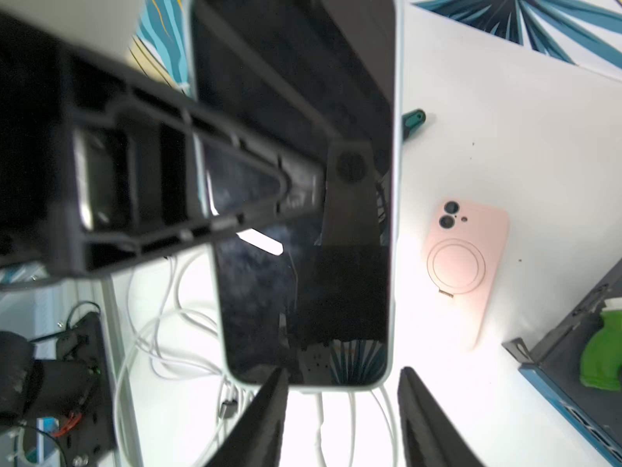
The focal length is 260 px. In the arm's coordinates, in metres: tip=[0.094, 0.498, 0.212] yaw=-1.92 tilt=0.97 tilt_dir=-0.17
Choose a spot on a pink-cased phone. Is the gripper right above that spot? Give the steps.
Pink-cased phone: at (465, 241)
Spot straight below the gripper: (393, 380)
Error right in the picture ≈ 0.091 m
Error up in the picture ≈ 0.127 m
Picture right, in the arm's axes = (cos(yaw), sin(yaw)) = (cos(-1.92), sin(-1.92)) = (-0.342, -0.940)
Picture up, in the arm's axes = (-sin(yaw), cos(yaw)) = (0.940, -0.342)
Move = error right · picture right + error up · picture up = 0.091 · (-0.342, -0.940) + 0.127 · (0.940, -0.342) = (0.088, -0.129) m
New position = tip + move = (0.094, 0.498) + (0.088, -0.129) = (0.182, 0.369) m
Length of the move = √(0.088² + (-0.129)²) = 0.156 m
Lined up (within 0.02 m)? 0.156 ≥ 0.02, so no
